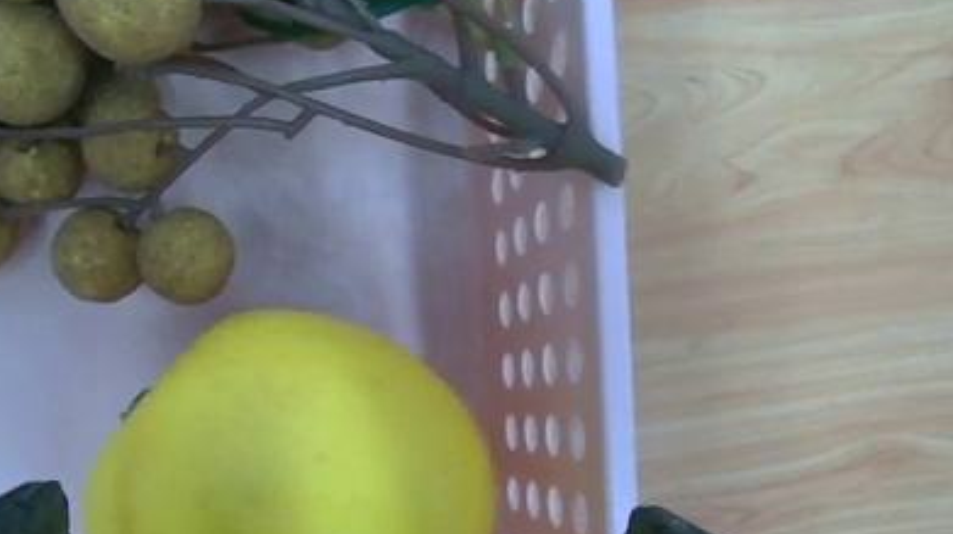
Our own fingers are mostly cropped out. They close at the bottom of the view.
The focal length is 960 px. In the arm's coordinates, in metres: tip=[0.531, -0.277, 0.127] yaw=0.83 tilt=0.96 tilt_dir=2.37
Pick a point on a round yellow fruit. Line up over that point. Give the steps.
Round yellow fruit: at (291, 501)
Spot straight below the gripper: (336, 514)
Error right in the image ≈ -0.008 m
Error up in the image ≈ 0.002 m
Image right, in the arm's axes = (cos(yaw), sin(yaw)) = (cos(0.83), sin(0.83)) = (0.675, 0.738)
Image up, in the arm's axes = (-sin(yaw), cos(yaw)) = (-0.738, 0.675)
Move = error right · image right + error up · image up = -0.008 · (0.675, 0.738) + 0.002 · (-0.738, 0.675) = (-0.007, -0.005) m
Goal = tip + move = (0.531, -0.277) + (-0.007, -0.005) = (0.524, -0.282) m
Length of the move = √((-0.007)² + (-0.005)²) = 0.009 m
Lined up before the move (within 0.02 m)? 0.009 < 0.02, so yes
